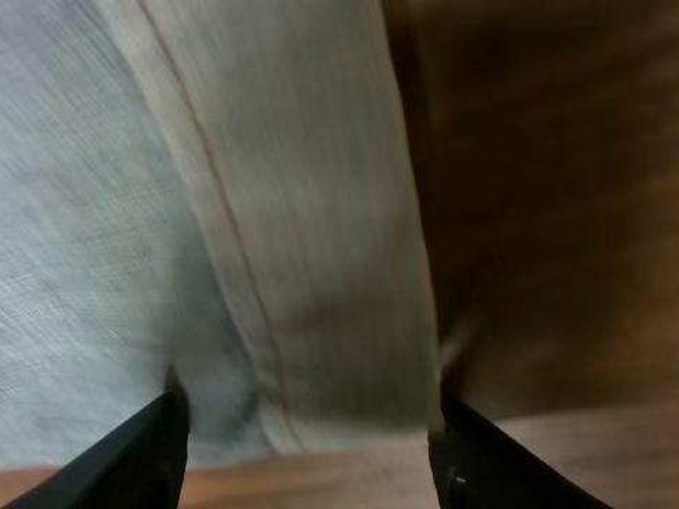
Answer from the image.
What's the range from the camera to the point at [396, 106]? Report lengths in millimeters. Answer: Roughly 70 millimeters.
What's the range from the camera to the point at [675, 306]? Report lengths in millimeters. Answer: It's roughly 81 millimeters from the lens.
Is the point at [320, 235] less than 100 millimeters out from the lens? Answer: yep
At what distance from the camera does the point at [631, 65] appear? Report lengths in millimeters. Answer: It's 66 millimeters away.
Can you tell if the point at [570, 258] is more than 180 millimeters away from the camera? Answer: nope
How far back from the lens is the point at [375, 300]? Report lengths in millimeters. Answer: I'd estimate 83 millimeters.
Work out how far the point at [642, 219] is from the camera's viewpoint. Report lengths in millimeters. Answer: Its depth is about 75 millimeters.
